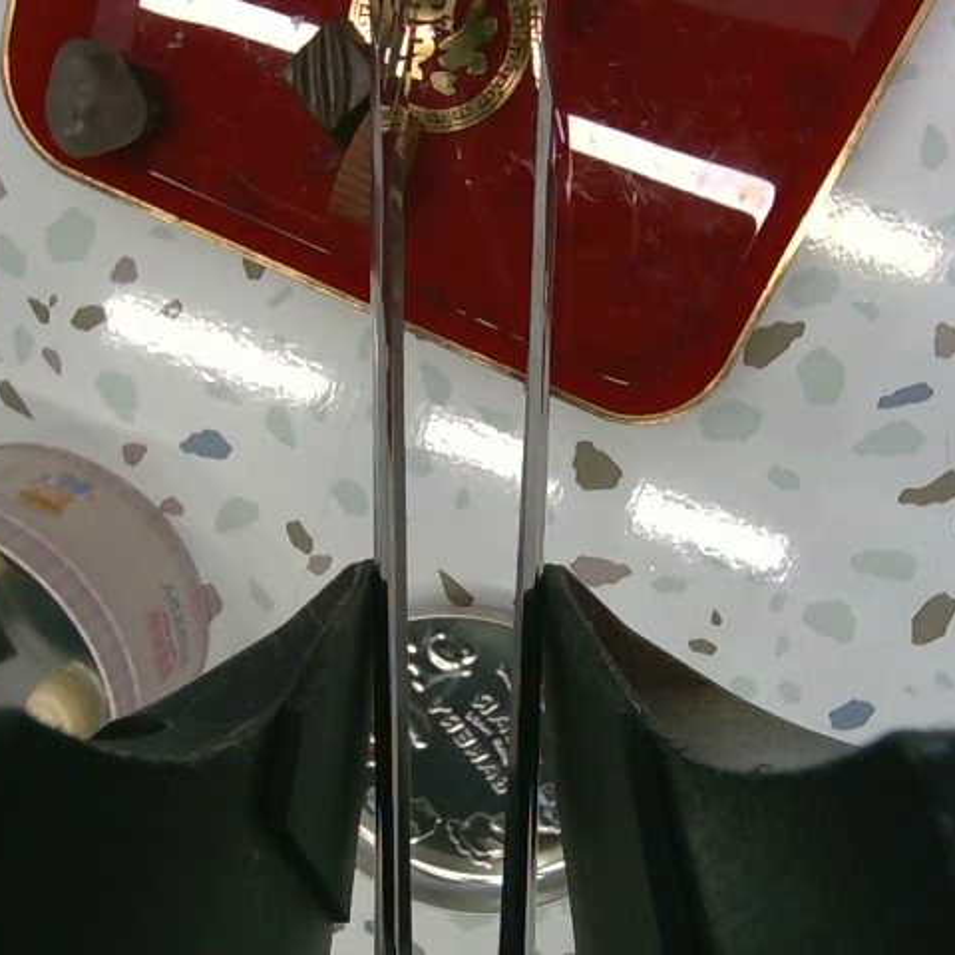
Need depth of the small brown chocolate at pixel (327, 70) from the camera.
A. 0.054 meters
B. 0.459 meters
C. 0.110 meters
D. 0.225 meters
D
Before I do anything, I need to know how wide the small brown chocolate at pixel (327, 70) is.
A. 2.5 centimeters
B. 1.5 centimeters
A
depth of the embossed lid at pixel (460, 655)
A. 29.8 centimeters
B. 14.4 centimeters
A
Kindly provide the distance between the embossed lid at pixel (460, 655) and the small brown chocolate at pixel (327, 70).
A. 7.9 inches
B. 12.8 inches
A
